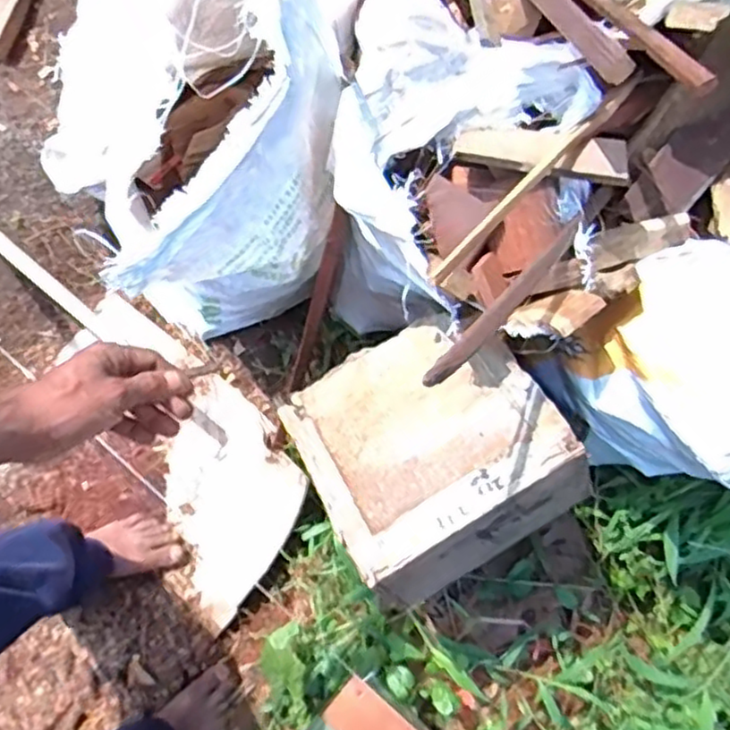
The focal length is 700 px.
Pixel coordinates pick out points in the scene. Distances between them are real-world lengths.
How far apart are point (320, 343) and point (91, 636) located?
1.856 feet

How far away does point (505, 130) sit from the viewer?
2.498 ft

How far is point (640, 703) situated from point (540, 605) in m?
0.216

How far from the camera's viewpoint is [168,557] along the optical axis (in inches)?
41.78

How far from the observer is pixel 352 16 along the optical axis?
1.087 meters

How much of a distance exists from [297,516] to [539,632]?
0.392 meters

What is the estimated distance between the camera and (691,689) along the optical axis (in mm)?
982

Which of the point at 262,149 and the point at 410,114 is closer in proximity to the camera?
the point at 262,149

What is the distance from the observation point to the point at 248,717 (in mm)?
1039

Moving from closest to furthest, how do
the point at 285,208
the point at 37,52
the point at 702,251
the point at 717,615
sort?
the point at 285,208 < the point at 702,251 < the point at 717,615 < the point at 37,52

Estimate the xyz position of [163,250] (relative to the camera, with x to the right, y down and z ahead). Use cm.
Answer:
(-18.7, -10.6, 64.8)

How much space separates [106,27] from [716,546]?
1054 millimetres

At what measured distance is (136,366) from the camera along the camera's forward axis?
544mm

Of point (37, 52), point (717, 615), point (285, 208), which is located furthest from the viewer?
point (37, 52)

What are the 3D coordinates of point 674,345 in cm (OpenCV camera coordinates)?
(32.0, -2.0, 72.2)

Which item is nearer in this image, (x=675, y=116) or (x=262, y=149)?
(x=262, y=149)

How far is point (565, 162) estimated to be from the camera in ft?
2.412

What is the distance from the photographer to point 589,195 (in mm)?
803

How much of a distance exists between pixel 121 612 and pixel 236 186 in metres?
0.716

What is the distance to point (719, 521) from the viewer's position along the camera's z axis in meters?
0.911

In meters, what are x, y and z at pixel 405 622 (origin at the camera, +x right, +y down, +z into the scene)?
(0.060, 0.377, 1.026)

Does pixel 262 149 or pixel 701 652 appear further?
pixel 701 652

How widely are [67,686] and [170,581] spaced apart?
211 millimetres
